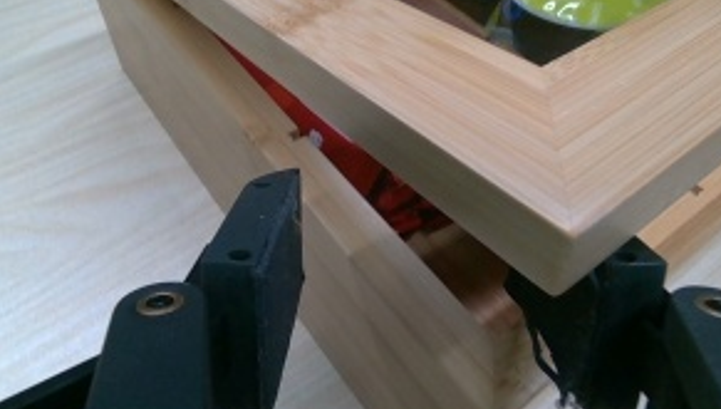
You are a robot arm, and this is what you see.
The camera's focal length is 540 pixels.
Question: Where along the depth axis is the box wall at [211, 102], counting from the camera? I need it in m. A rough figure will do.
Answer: 0.15 metres

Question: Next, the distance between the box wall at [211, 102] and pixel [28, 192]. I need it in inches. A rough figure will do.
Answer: 4 inches

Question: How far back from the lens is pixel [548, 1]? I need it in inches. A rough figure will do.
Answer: 7 inches

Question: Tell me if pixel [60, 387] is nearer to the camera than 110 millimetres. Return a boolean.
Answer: true

